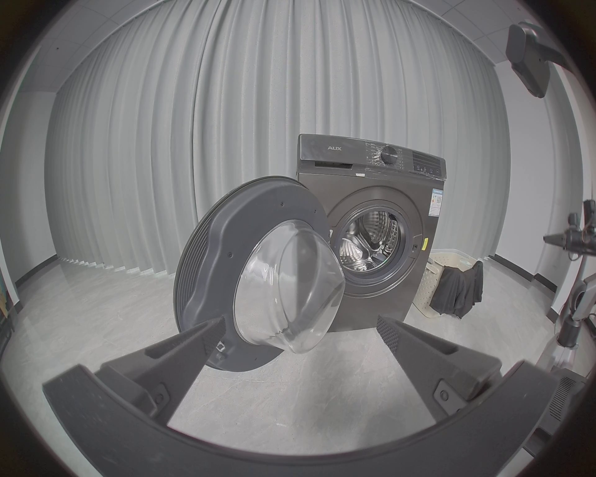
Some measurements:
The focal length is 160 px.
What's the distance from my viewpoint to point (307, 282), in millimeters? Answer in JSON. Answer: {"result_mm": 292}
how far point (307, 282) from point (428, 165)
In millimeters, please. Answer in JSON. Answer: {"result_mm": 621}
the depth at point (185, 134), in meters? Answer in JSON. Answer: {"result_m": 0.804}
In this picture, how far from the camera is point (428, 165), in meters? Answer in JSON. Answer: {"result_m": 0.472}
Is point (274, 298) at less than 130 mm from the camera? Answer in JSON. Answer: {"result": false}
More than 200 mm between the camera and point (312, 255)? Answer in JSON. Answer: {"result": true}
